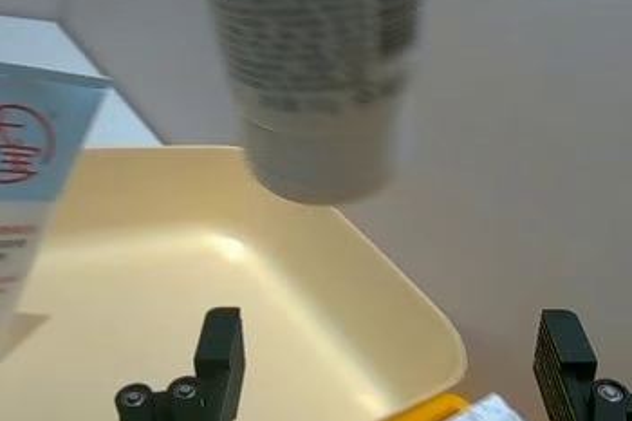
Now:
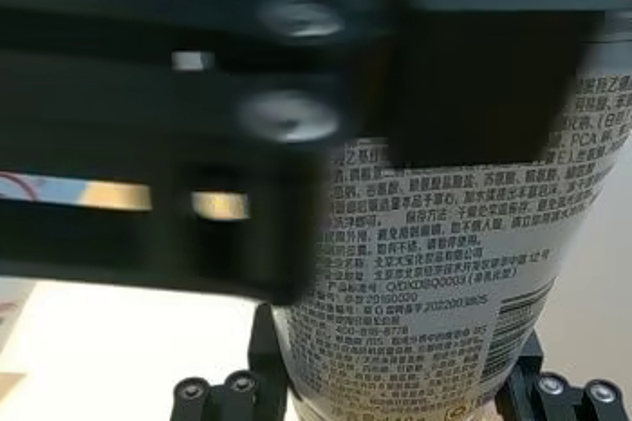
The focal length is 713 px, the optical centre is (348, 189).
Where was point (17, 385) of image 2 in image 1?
[41, 326]
